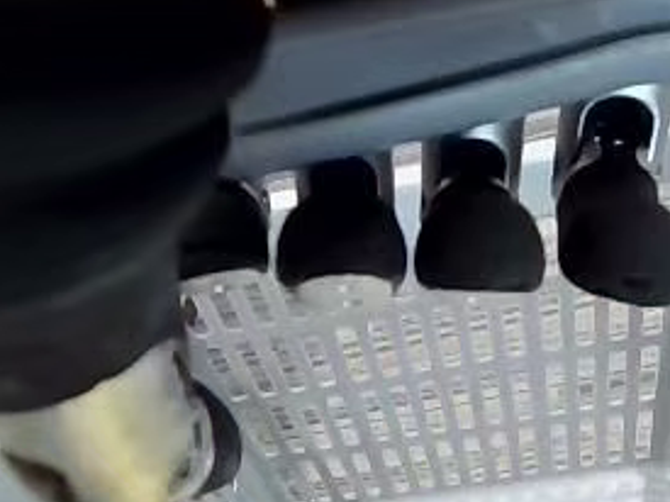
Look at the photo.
- Work out how far the surface at (198, 371) is from the surface at (269, 106). Use a full sentence.
- Between the surface at (198, 371) and the surface at (269, 106), the distance is 29.0 centimeters.
- Work out how far the surface at (456, 108) is from the surface at (220, 130). Use a full sentence.
- Between the surface at (456, 108) and the surface at (220, 130), the distance is 2.5 centimeters.
- Work out how far the surface at (174, 461) is from the surface at (520, 254). Use a full sentence.
- Between the surface at (174, 461) and the surface at (520, 254), the distance is 6.4 centimeters.
- Which is the closer of the two, the surface at (174, 461) or the surface at (198, 371)? Use a full sentence.
- The surface at (174, 461) and the surface at (198, 371) differ in depth, and the closer of them is the surface at (174, 461).
- Depth order question: does the surface at (520, 254) come after the surface at (456, 108) going away from the camera? Answer yes or no.
- yes
